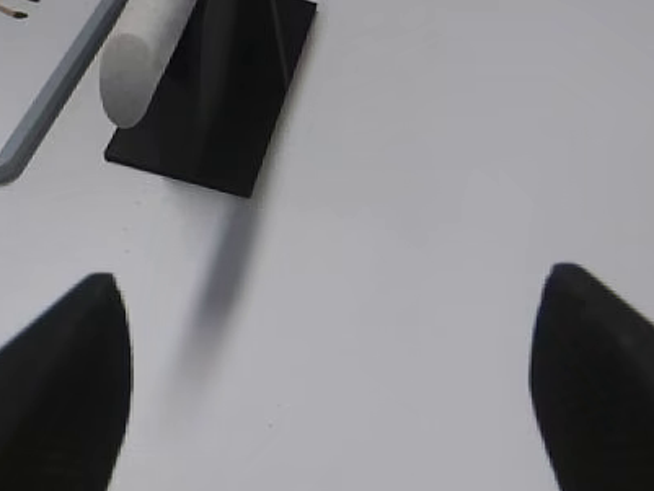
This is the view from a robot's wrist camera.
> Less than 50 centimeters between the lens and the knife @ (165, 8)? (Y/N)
Y
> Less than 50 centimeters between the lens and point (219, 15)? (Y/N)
Y
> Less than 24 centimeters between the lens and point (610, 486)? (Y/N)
Y
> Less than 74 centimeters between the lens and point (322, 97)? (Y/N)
Y
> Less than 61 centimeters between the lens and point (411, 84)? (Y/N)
Y
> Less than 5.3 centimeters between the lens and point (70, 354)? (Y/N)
N
